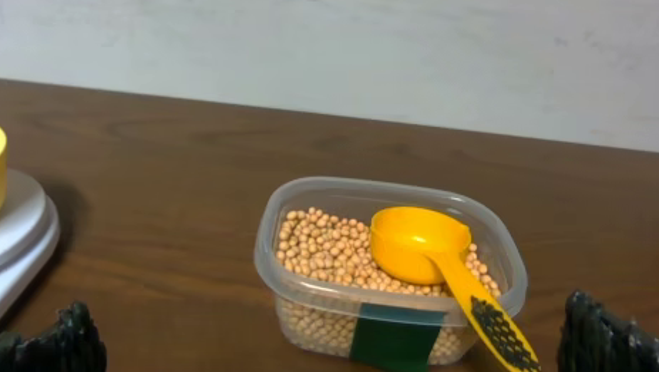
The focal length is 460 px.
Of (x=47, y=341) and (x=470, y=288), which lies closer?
(x=47, y=341)

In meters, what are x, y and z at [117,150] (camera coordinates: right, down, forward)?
(-0.222, -0.037, 0.478)

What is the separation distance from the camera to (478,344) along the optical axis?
1.032 feet

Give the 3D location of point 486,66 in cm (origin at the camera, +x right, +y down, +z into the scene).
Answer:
(20.0, -15.3, 59.1)

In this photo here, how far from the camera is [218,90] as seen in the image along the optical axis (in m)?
0.60

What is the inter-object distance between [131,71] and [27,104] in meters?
0.13

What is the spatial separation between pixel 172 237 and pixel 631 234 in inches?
17.17

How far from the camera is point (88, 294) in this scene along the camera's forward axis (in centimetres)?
30.9

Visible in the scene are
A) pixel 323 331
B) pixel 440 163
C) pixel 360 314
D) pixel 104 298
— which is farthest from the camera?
pixel 440 163

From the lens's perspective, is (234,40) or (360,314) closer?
(360,314)

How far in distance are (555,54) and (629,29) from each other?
0.09 m

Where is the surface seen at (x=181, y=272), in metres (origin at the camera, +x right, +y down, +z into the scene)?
(-0.109, 0.064, 0.339)

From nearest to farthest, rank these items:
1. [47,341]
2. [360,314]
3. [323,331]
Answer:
[47,341]
[360,314]
[323,331]

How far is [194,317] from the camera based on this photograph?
0.30m

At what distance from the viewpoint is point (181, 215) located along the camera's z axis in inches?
15.59

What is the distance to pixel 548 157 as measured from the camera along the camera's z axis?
1.949ft

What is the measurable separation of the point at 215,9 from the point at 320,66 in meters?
0.14

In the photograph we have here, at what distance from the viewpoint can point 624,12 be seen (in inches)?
22.05

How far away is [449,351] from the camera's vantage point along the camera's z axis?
0.917 ft

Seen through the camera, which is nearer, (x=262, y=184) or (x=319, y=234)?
(x=319, y=234)

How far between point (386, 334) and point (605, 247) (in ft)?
0.94

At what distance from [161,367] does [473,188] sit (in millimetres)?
359

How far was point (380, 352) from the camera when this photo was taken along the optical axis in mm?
277
